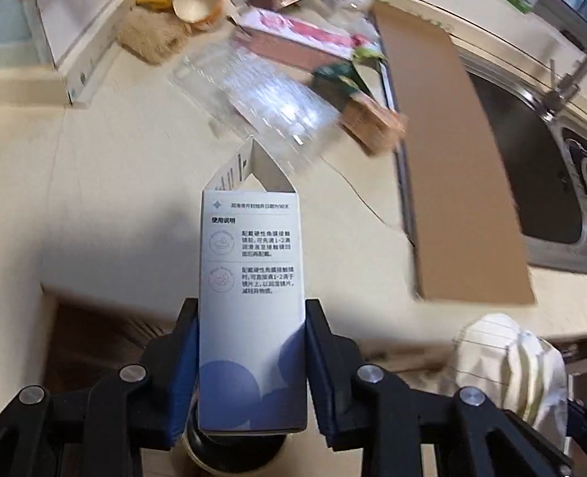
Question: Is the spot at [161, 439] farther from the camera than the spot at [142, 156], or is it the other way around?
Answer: The spot at [142, 156].

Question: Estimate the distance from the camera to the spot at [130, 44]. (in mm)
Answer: Around 322 mm.

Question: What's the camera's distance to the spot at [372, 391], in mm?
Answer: Approximately 78 mm.

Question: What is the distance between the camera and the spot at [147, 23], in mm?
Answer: Roughly 329 mm.

